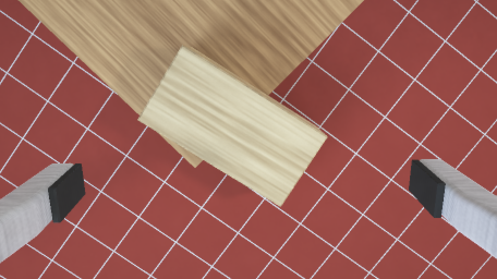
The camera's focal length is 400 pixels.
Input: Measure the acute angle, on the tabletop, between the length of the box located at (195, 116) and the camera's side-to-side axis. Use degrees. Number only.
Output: 32
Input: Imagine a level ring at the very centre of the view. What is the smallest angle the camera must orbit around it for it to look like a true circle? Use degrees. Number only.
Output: 11
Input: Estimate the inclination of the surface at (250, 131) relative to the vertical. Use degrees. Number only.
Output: 90
